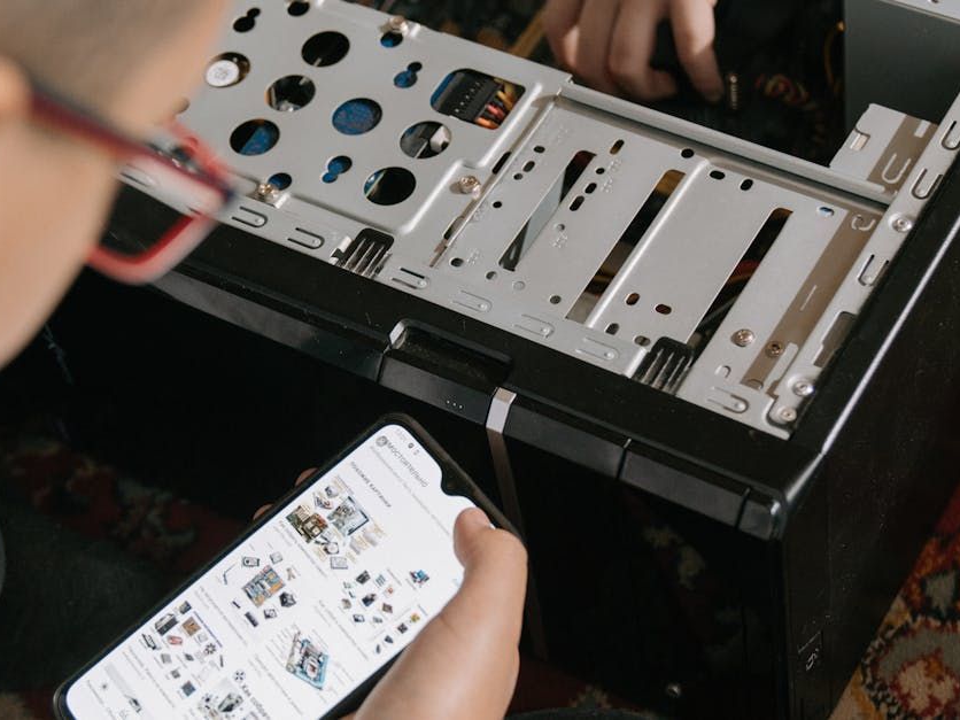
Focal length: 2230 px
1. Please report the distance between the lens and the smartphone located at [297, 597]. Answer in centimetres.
64.3 centimetres
